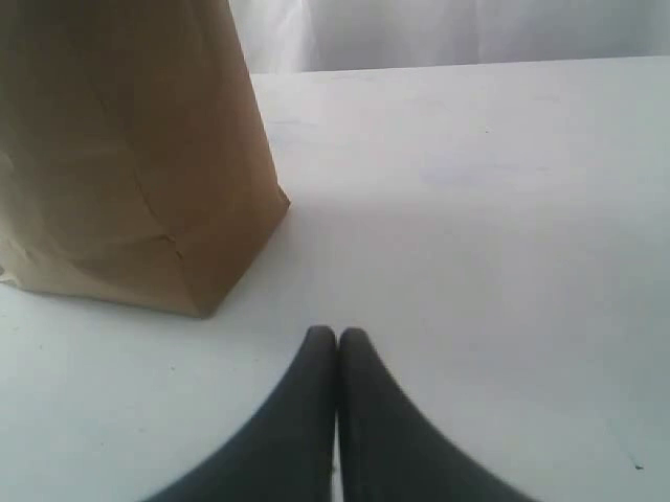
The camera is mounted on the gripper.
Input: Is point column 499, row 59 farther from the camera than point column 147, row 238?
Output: Yes.
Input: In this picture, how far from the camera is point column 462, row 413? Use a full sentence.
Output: The distance between the camera and point column 462, row 413 comes out to 277 millimeters.
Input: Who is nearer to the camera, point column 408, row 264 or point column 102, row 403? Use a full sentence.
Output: Out of point column 408, row 264 and point column 102, row 403, closest to the camera is point column 102, row 403.
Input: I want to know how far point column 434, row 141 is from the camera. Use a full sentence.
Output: Point column 434, row 141 has a depth from the camera of 532 millimeters.
